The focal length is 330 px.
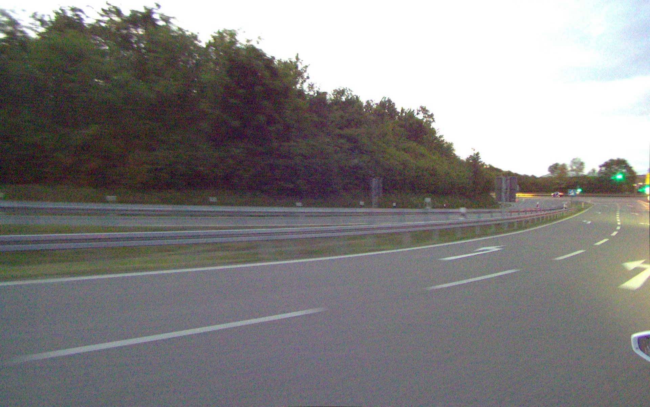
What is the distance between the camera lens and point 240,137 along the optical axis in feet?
93.3

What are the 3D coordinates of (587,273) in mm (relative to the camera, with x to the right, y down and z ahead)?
(6007, 1501, 7684)

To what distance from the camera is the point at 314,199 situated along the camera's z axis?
1101 inches

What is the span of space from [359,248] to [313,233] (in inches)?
98.5

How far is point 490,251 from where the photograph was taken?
1113 cm

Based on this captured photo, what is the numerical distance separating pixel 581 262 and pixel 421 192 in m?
33.8

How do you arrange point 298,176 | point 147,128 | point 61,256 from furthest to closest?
1. point 298,176
2. point 147,128
3. point 61,256

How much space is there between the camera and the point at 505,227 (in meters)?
21.0

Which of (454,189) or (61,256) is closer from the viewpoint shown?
(61,256)

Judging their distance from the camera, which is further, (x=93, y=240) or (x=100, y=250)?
(x=100, y=250)

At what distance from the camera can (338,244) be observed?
40.6 ft

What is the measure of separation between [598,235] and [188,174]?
24011 mm

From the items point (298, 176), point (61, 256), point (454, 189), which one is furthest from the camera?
point (454, 189)

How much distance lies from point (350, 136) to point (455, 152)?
4101 cm

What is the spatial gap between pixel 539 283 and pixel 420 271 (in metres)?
2.31

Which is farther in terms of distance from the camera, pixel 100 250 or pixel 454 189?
pixel 454 189

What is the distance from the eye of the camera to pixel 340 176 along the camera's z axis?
30.6 metres

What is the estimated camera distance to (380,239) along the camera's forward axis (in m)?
13.6

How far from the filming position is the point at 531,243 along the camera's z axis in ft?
43.8

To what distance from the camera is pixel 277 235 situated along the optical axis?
9.74 m

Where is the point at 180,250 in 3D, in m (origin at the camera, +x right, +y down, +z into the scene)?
(-4.37, 1.26, 9.94)

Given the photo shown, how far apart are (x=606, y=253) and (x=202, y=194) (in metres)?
21.3

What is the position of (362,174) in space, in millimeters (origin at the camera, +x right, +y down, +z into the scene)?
(3321, -2947, 32059)
